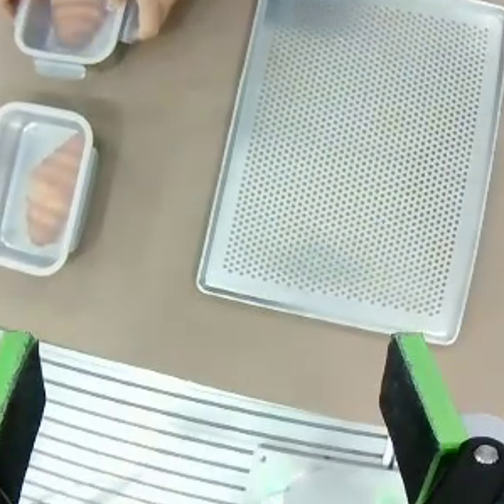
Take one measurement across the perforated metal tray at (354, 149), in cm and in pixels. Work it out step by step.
True size ≈ 31.2 cm
Edge pixels: (231, 123), (490, 180)
Apparent size = sqrt((490 - 231)^2 + (180 - 123)^2) = 265 px
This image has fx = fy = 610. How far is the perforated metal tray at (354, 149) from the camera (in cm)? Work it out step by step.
Depth = focal length * true size / apparent size = 610 * 31.2 / 265 = 71.8 cm
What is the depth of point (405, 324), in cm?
66.4
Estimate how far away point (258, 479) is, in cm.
79.4
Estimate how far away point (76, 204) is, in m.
0.672
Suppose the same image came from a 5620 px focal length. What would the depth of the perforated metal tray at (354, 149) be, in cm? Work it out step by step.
Depth = focal length * true size / apparent size = 5620 * 31.2 / 265 = 661.7 cm
